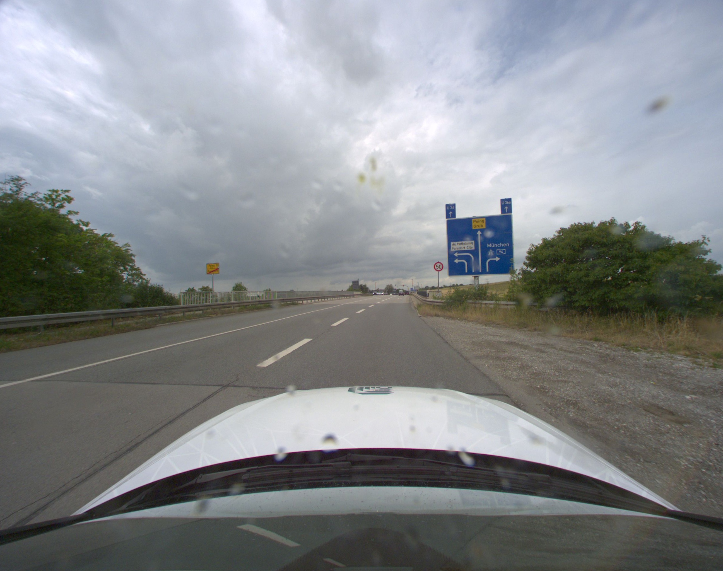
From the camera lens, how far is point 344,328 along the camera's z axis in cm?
1012

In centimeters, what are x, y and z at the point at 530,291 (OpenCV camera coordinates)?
(596, 27, 986)

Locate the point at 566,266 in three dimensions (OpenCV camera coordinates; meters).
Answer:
(5.98, -0.53, 8.09)

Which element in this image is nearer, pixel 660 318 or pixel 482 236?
pixel 660 318

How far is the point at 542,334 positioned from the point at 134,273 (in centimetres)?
2968

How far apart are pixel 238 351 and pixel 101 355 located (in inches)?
125

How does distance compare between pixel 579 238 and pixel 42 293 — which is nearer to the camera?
pixel 579 238

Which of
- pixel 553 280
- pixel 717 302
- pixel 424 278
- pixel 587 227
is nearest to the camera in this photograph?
pixel 717 302

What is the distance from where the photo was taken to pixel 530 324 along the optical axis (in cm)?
873

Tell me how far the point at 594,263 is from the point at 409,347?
579cm

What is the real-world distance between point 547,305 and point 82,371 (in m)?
12.9

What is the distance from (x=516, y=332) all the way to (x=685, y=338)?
3256 mm

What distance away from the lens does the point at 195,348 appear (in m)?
6.82

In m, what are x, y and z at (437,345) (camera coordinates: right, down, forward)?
(1.81, 1.55, 6.92)

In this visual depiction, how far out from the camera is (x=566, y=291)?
27.1 feet

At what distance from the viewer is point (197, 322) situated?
1247 centimetres

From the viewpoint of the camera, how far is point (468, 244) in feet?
53.1

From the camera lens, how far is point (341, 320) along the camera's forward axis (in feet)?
42.6

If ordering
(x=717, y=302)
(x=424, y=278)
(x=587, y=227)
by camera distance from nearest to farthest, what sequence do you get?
(x=717, y=302), (x=587, y=227), (x=424, y=278)

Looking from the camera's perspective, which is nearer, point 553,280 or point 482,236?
point 553,280

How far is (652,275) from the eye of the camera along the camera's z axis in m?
6.47

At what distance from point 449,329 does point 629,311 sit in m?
4.83

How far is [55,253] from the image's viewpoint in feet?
37.9
